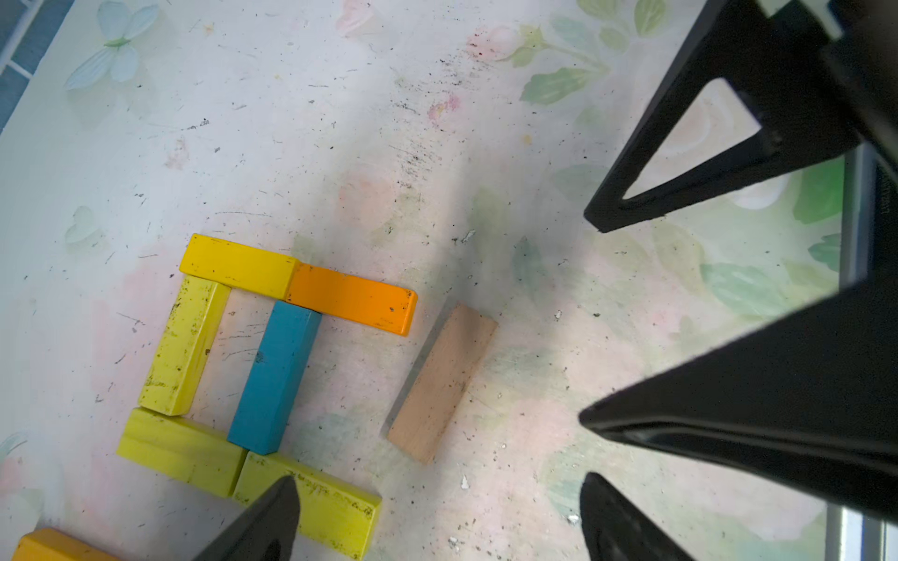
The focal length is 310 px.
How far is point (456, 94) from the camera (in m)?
0.247
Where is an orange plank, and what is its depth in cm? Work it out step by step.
Location: (363, 300)
Opposite edges: (291, 281), (413, 314)
Size in pixels = sqrt((413 - 291)^2 + (314 - 281)^2) = 126 px
Real size ≈ 8.8 cm
Depth = focal length * real size / size in pixels = 310 * 8.8 / 126 = 21.7 cm
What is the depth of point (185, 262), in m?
0.230
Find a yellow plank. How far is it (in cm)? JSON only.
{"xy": [176, 447], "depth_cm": 20.2}
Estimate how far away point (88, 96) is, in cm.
30.1
